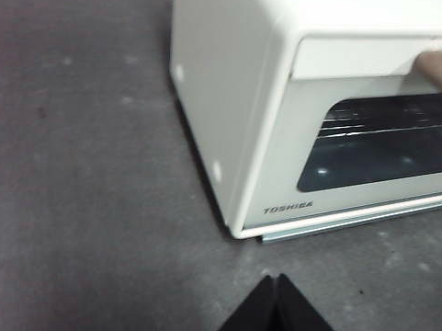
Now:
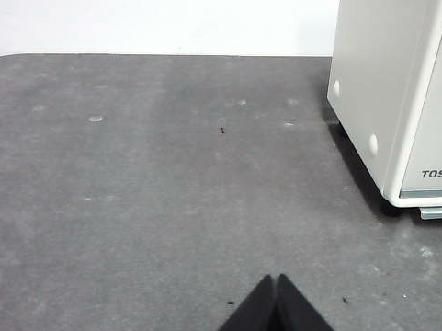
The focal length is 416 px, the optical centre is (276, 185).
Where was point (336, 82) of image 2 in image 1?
[179, 66]
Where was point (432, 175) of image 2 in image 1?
[273, 210]
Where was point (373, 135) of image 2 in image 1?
[217, 163]
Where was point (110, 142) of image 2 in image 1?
out of view
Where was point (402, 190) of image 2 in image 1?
[244, 225]
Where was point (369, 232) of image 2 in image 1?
[214, 257]
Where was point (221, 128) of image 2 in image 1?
[40, 108]
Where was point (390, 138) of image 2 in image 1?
[231, 179]
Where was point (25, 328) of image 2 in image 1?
out of view
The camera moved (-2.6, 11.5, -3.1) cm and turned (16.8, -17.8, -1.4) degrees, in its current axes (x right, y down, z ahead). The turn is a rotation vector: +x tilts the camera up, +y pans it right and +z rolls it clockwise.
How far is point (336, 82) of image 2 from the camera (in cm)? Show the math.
Same point in image 1: (179, 66)
Lens distortion: small
With the camera's turn undone = (179, 66) rotated by (-16.8, 17.8, 1.4) degrees = (313, 193)
Shift in y = 193 - 82 = 111 px
Pixels from centre = 193 - 185 = 8 px
Depth = (focal length * move down - pixels from centre * move ahead) / shift = (416 * 11.5 - 8 * (-3.1)) / 111 = (4784 - (-24.8)) / 111 = 4808.8 / 111 = 43.3 cm
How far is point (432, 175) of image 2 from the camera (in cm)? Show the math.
Same point in image 1: (273, 210)
Lens distortion: small
With the camera's turn undone = (273, 210) rotated by (-16.8, 17.8, 1.4) degrees = (409, 346)
Shift in y = 346 - 175 = 171 px
Pixels from centre = 346 - 185 = 161 px
Depth = (focal length * move down - pixels from centre * move ahead) / shift = (416 * 11.5 - 161 * (-3.1)) / 171 = (4784 - (-499.1)) / 171 = 5283.1 / 171 = 30.9 cm
